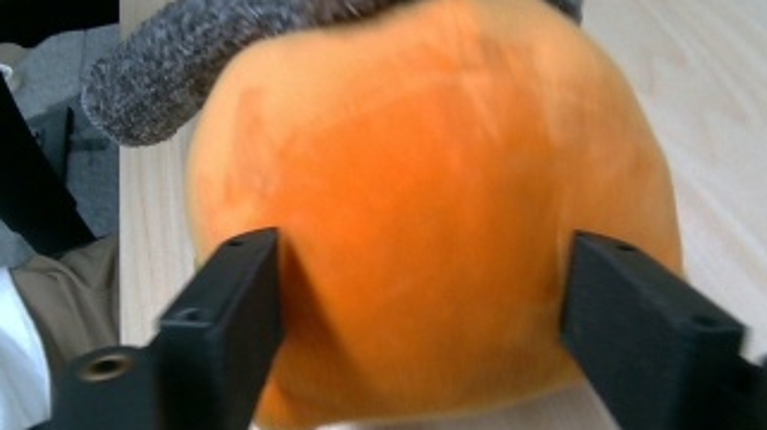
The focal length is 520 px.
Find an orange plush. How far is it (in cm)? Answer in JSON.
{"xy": [424, 134], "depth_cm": 10.3}
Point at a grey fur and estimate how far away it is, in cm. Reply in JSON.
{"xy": [149, 82], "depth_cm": 15.5}
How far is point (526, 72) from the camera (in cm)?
10.8
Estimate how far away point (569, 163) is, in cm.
9.2
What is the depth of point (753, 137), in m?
0.20
